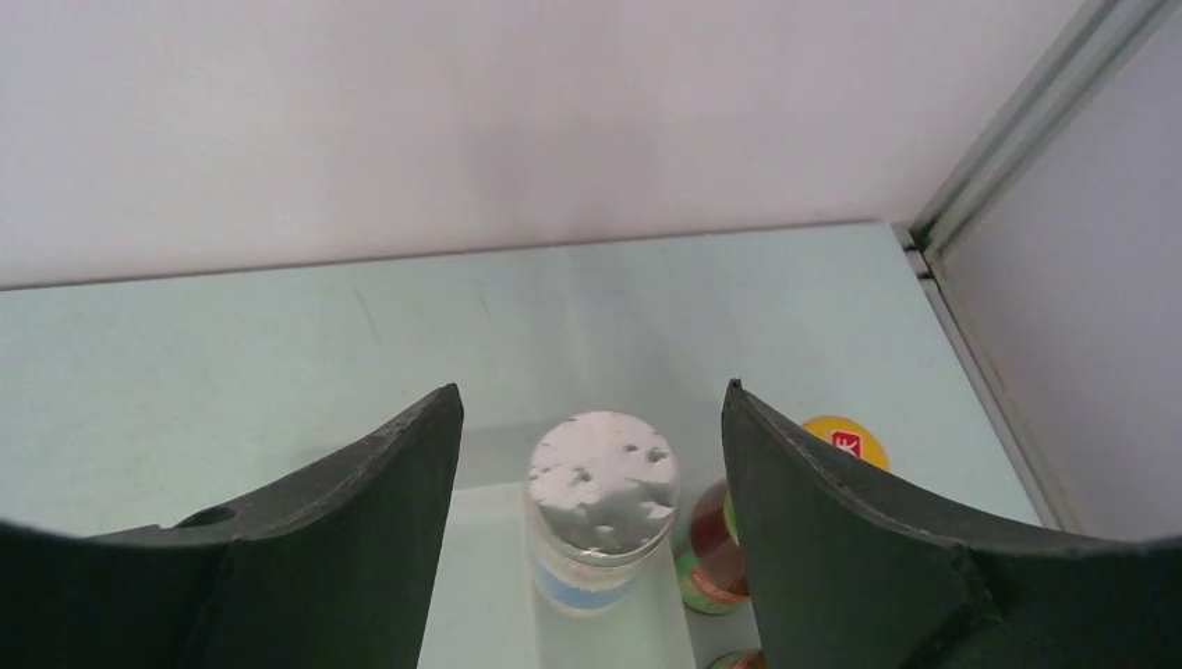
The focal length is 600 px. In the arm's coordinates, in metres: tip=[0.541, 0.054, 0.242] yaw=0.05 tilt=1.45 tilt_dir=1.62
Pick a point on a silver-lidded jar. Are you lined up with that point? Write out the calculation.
Silver-lidded jar: at (605, 477)
Going straight down, the gripper lands at: (582, 497)
Gap right in the image ≈ 0.008 m
Gap up in the image ≈ 0.008 m
Image right, in the arm's axes = (cos(yaw), sin(yaw)) = (cos(0.05), sin(0.05)) = (0.999, 0.050)
Image up, in the arm's axes = (-sin(yaw), cos(yaw)) = (-0.050, 0.999)
Move = gap right * image right + gap up * image up = 0.008 * (0.999, 0.050) + 0.008 * (-0.050, 0.999) = (0.008, 0.008) m
Target = tip + move = (0.541, 0.054) + (0.008, 0.008) = (0.549, 0.062) m
Distance to move = sqrt(0.008^2 + 0.008^2) = 0.011 m
Lined up (within 0.02 m)? 0.011 < 0.02, so yes
